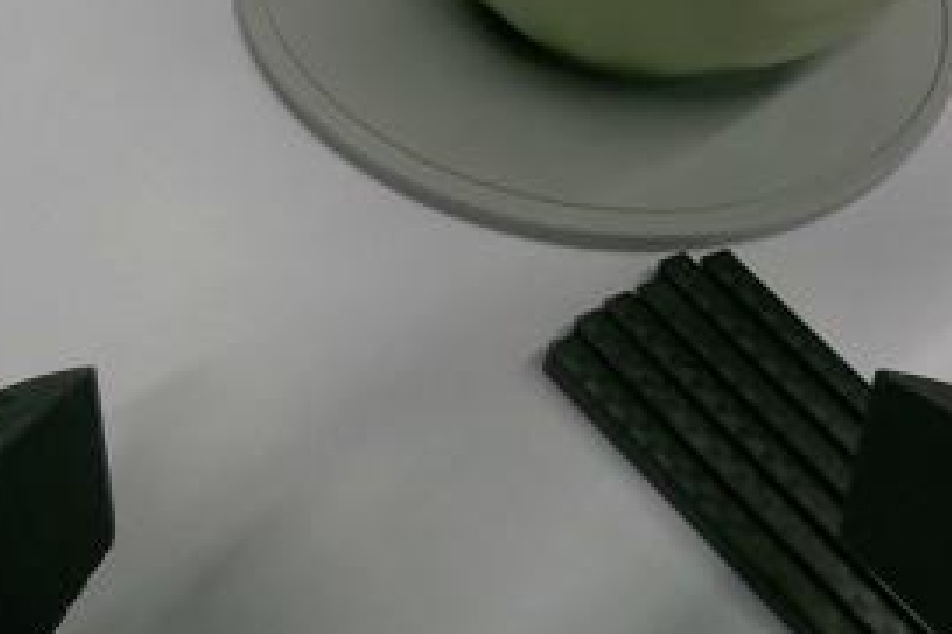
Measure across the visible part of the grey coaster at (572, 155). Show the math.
Physical size ≈ 13.3 cm
Opposite edges: (260, 62), (932, 124)
Apparent size = √((932 - 260)² + (124 - 62)²) = 675 px
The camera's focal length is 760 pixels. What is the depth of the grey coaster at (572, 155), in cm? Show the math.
Depth = focal length × physical size / apparent size = 760 × 13.3 / 675 = 15.0 cm
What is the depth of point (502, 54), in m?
0.15
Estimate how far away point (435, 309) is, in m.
0.13
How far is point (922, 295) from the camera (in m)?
0.13
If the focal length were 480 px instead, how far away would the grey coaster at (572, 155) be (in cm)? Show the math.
Depth = focal length × physical size / apparent size = 480 × 13.3 / 675 = 9.5 cm
